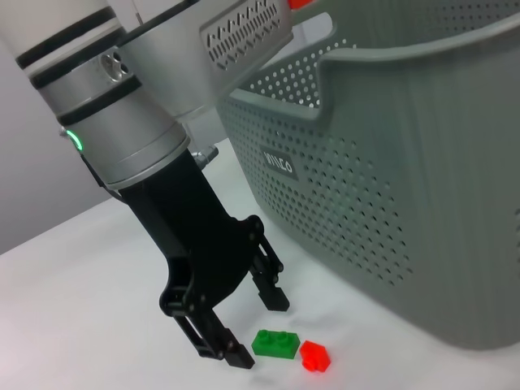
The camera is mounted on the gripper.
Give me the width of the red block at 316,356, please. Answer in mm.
19 mm.

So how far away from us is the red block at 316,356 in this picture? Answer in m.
0.326 m.

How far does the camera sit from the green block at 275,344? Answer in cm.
35.1 cm.

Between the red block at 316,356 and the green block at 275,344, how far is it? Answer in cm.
3.6 cm.

